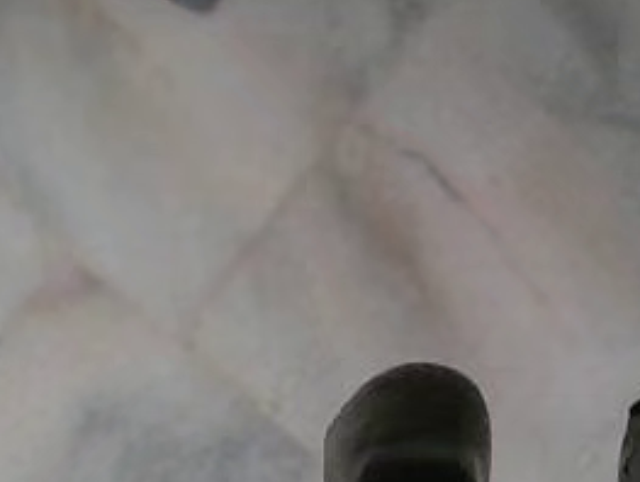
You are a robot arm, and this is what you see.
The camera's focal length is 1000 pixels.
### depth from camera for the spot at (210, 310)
29.9 in.

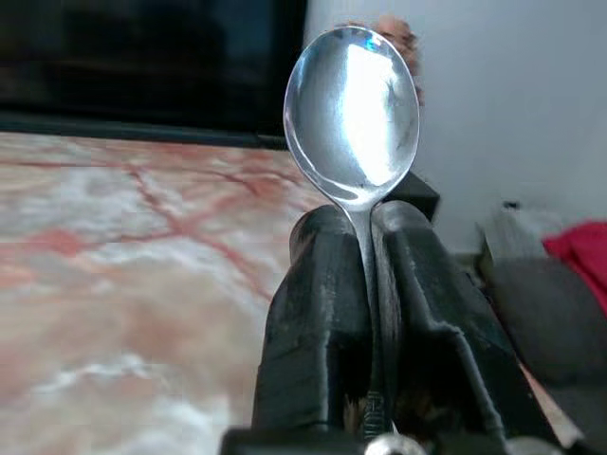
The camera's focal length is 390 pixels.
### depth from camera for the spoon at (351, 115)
4.3 in.

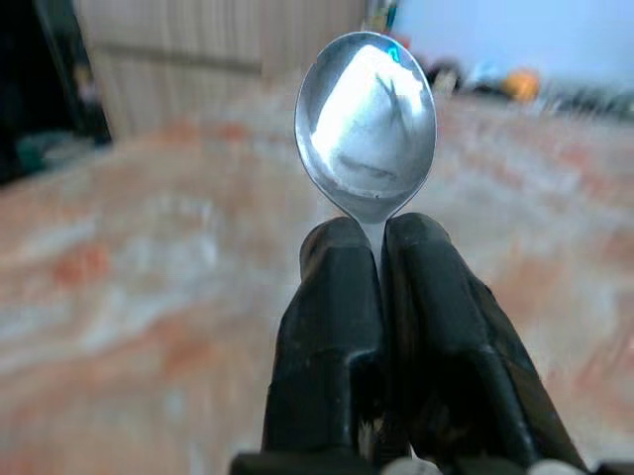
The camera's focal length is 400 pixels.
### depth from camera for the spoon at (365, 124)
4.4 in.

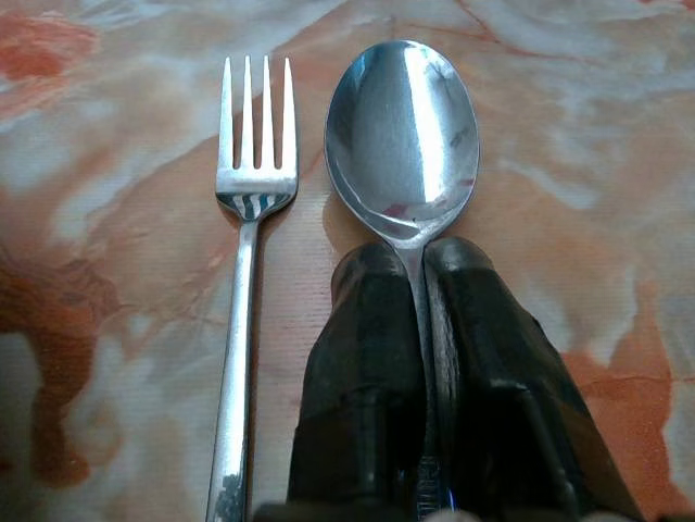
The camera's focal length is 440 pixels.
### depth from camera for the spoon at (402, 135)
4.6 in.

